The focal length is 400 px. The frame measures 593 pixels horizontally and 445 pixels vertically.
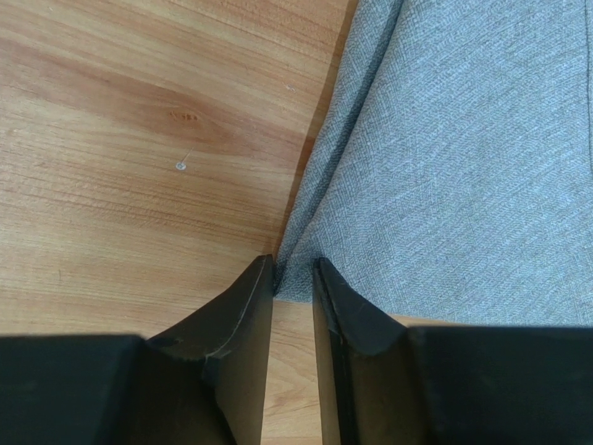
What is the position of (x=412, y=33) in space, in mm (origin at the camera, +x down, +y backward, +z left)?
(-64, -135, -39)

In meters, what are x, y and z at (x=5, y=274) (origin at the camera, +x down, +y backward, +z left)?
(0.016, -0.123, 0.091)

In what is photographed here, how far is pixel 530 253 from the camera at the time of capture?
193 millimetres

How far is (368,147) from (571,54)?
0.332 feet

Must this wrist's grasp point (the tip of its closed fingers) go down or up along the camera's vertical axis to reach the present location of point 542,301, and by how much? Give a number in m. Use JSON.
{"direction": "down", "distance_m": 0.025}

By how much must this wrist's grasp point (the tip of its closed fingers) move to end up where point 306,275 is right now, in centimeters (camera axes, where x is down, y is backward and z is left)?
(0.4, -0.3, -0.6)

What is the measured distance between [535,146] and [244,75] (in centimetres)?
13.0

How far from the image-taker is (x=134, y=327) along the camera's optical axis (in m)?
0.143

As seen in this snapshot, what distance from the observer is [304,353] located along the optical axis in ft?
0.568

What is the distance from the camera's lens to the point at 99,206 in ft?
0.412

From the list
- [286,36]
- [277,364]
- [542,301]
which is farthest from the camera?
[542,301]

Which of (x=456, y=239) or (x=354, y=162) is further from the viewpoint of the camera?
(x=456, y=239)

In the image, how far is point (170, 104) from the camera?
123 millimetres

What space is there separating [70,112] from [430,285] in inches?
6.00

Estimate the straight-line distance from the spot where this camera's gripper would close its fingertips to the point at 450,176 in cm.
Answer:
7.4

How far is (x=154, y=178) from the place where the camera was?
12.8 cm

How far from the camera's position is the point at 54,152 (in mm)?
116

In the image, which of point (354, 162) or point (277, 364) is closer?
point (354, 162)

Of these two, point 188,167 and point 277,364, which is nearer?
point 188,167

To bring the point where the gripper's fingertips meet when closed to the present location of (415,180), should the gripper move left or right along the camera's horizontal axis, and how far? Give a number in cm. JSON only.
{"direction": "right", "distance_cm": 4.8}

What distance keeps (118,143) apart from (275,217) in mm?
58

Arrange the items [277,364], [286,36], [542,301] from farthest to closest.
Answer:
[542,301] > [277,364] > [286,36]

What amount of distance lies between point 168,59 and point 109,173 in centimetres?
4.0

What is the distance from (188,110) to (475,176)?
0.386 ft

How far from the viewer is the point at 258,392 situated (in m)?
0.101

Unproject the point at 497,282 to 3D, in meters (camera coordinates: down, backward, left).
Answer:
(0.029, -0.191, -0.097)

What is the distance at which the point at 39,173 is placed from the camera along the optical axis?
0.383ft
